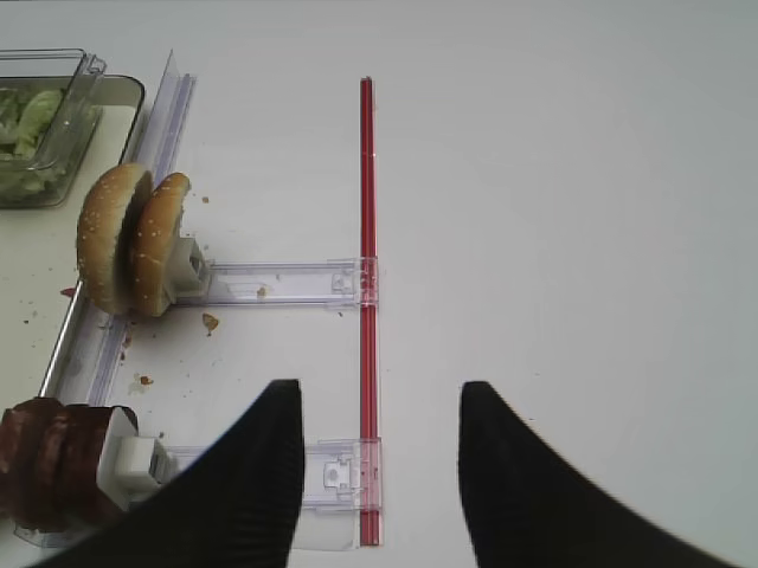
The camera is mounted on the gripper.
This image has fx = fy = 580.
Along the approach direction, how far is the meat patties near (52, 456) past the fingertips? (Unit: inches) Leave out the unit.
3.6

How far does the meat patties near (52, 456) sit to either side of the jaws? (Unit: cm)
left by 13.2

